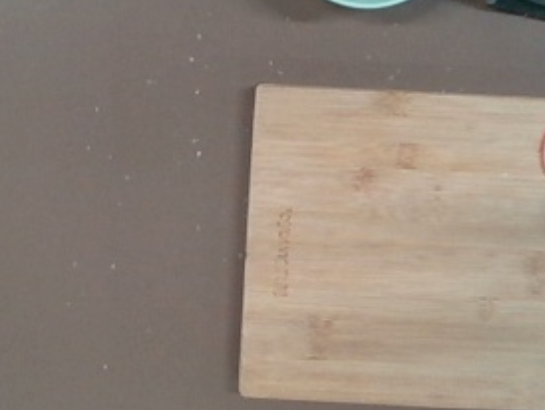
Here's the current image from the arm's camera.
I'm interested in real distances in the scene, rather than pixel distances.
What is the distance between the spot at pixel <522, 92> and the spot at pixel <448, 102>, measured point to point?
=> 58 millimeters.
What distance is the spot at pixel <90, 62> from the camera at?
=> 542 millimeters.
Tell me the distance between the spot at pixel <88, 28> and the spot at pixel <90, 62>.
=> 24 millimeters.
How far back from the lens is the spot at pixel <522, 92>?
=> 563 millimeters.
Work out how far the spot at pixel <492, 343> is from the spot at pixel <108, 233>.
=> 299 millimeters.
